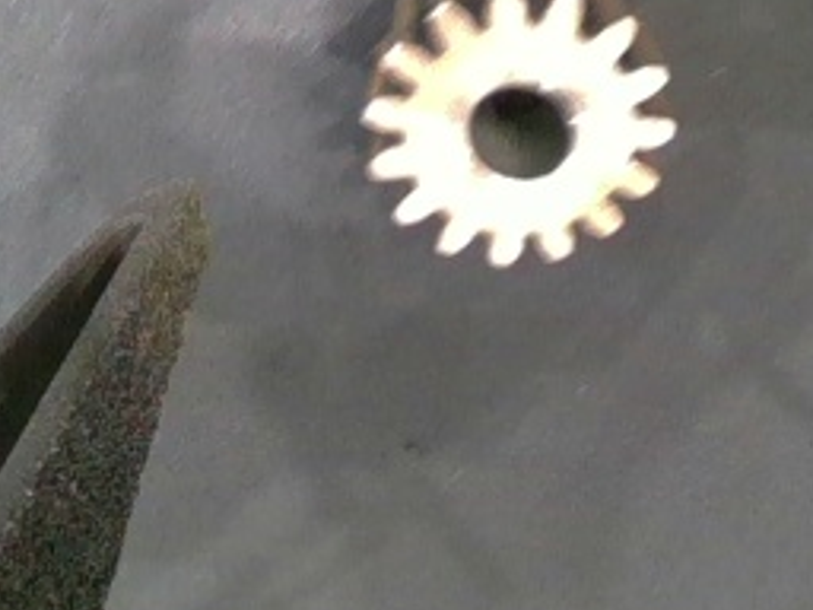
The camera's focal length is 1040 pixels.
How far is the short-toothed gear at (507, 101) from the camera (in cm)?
15.1
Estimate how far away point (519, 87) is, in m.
0.145
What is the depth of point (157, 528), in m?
0.213
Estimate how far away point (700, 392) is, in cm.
20.2
